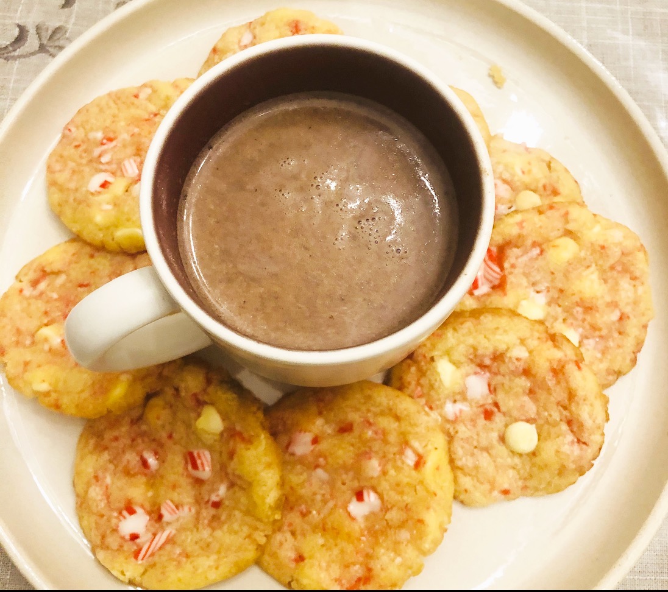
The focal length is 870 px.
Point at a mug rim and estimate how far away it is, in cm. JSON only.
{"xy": [336, 354], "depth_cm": 21.4}
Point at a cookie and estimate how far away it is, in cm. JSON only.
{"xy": [508, 404], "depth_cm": 27.1}
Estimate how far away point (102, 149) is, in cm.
29.4
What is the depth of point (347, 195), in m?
0.25
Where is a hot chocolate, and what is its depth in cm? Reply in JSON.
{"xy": [317, 223], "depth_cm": 24.7}
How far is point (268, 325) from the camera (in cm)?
23.7
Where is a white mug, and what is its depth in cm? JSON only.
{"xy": [181, 134], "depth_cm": 24.0}
